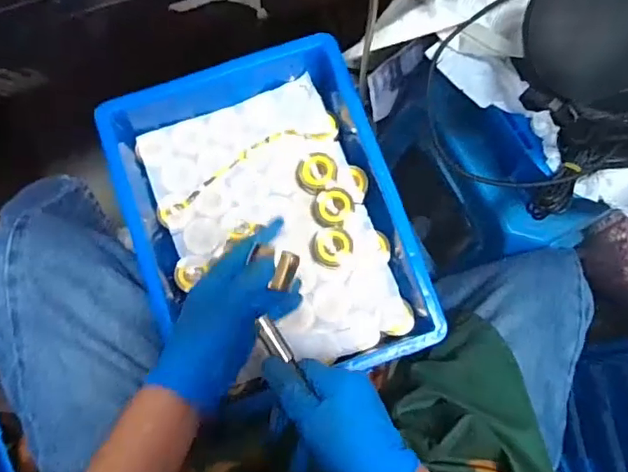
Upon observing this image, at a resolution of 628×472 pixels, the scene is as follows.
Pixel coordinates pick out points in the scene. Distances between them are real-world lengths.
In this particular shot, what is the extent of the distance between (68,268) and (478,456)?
39.1 centimetres

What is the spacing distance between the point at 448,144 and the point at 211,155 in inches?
12.35

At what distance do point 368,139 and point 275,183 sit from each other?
119 millimetres

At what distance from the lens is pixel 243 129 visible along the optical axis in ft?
1.98

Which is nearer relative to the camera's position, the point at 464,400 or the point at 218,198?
the point at 464,400

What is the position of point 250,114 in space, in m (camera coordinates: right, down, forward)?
(-0.071, -0.137, 0.605)

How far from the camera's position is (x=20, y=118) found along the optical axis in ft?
2.31

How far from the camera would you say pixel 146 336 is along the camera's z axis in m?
0.48

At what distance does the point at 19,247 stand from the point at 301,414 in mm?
270

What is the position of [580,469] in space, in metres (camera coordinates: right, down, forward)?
(0.423, 0.370, 0.814)

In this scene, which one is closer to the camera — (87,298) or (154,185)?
(87,298)

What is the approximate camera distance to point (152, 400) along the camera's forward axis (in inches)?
15.16

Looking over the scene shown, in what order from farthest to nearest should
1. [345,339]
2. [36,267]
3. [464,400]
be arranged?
[345,339], [464,400], [36,267]

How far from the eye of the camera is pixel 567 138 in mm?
542

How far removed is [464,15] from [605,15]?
0.438 ft

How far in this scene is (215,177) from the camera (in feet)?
1.95

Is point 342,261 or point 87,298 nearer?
point 87,298

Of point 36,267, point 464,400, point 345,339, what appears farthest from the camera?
point 345,339

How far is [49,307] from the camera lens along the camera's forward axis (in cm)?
43.5

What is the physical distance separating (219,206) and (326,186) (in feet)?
0.40

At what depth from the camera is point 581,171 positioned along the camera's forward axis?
523mm

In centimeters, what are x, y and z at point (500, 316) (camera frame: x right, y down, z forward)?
(20.1, 8.7, 56.1)

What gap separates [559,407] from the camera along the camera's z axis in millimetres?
524
